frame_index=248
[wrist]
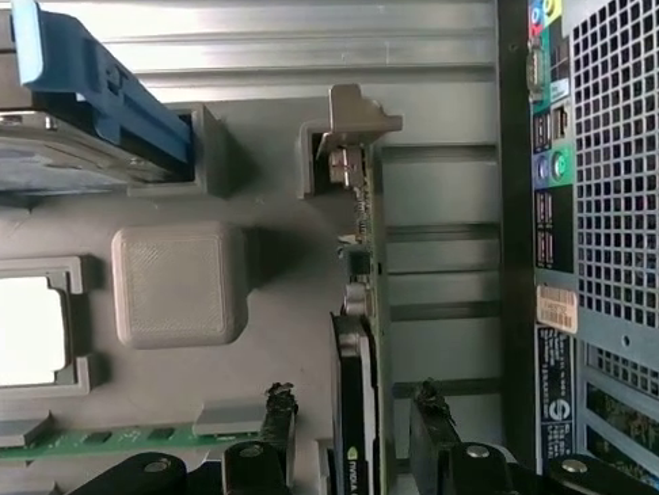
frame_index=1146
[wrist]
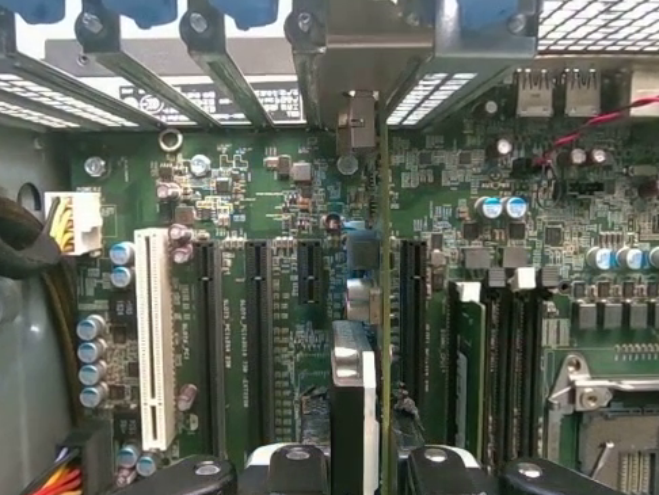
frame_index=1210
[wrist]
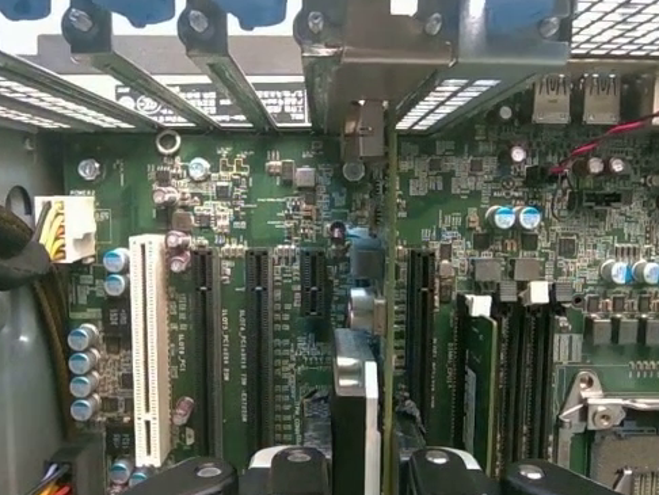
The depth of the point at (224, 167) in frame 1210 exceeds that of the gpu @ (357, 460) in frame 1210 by 6 cm.
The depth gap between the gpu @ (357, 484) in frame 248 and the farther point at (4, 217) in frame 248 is 6 cm.
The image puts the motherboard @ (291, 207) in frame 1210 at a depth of 20 cm.
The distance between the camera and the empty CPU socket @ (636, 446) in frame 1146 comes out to 22 cm.
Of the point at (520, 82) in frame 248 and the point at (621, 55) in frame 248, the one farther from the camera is the point at (520, 82) in frame 248.
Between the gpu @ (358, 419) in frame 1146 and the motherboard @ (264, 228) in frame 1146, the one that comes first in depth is the gpu.
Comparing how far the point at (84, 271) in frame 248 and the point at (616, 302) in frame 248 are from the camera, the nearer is the point at (616, 302) in frame 248.
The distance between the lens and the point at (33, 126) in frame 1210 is 18 cm.
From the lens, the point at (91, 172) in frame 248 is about 19 cm away.
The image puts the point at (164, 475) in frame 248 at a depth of 9 cm.
